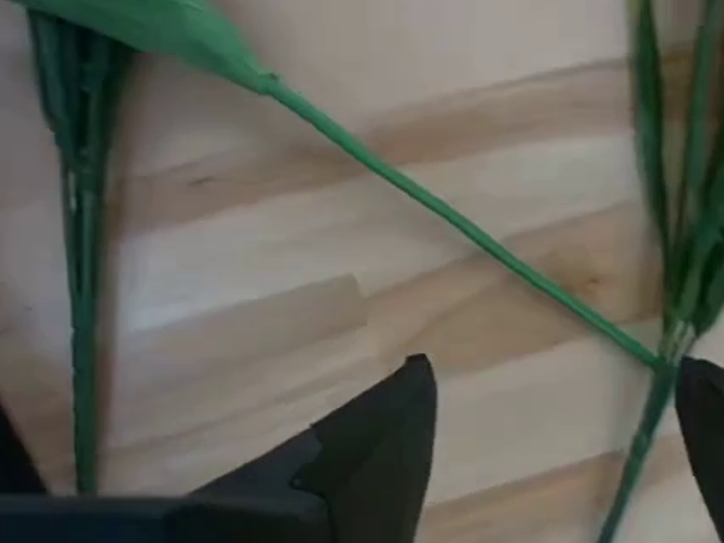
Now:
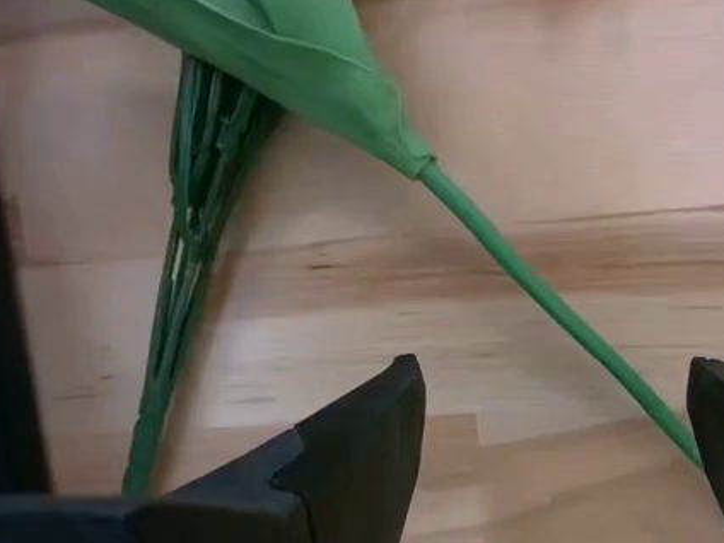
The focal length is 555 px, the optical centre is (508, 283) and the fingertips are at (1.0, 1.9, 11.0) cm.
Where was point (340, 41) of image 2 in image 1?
out of view
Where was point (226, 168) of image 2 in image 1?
[97, 107]
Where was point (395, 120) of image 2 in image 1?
[235, 47]
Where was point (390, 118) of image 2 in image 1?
[230, 46]
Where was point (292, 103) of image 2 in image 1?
[142, 43]
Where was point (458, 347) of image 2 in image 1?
[331, 226]
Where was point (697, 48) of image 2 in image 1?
out of view
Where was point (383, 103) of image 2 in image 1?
[221, 34]
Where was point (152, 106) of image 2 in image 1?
[14, 62]
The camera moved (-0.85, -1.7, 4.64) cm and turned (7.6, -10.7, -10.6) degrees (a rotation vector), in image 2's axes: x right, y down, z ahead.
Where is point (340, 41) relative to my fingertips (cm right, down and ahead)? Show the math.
Match in image 1: out of view, so can't triangulate
Depth by eye ≈ 10.1 cm
Right of the camera = (x − centre x) × depth / focal length = (340 − 508) × 10.1 / 555 = -3.1 cm
Down from the camera = (y − centre y) × depth / focal length = (41 − 283) × 10.1 / 555 = -4.4 cm
Offset = (right, down, depth) − fingertips = (-3.1, -4.4, 10.1) − (1.0, 1.9, 11.0) = (-4.1, -6.3, -0.9) cm
Between the fingers? no
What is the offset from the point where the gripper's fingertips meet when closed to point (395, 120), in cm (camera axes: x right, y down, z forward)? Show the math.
Match in image 1: (235, 47)
Lens distortion: small, but the parallax is too slight for a reliable depth
Depth by eye ≈ 10.7 cm
Right of the camera = (x − centre x) × depth / focal length = (395 − 508) × 10.7 / 555 = -2.2 cm
Down from the camera = (y − centre y) × depth / focal length = (120 − 283) × 10.7 / 555 = -3.1 cm
Offset = (right, down, depth) − fingertips = (-2.2, -3.1, 10.7) − (1.0, 1.9, 11.0) = (-3.2, -5.0, -0.3) cm
Between the fingers? no
